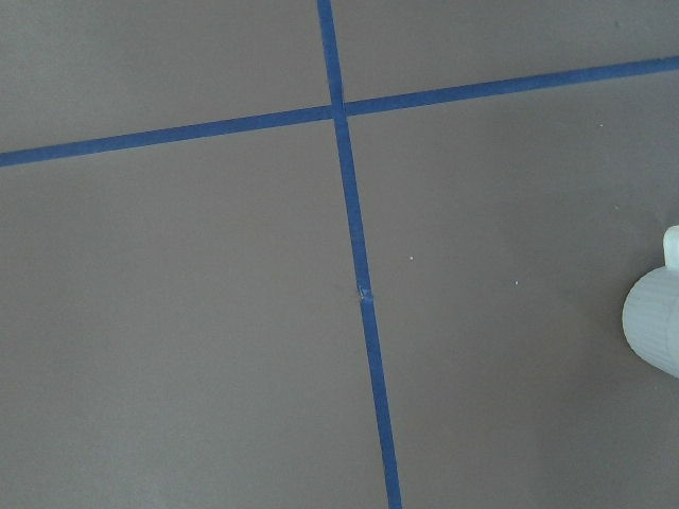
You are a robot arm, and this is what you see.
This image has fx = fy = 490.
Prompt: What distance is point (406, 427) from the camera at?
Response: 37.3 cm.

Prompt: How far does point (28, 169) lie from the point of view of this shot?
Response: The camera is 36.4 cm from point (28, 169).

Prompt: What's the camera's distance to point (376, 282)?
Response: 36.7 cm from the camera.

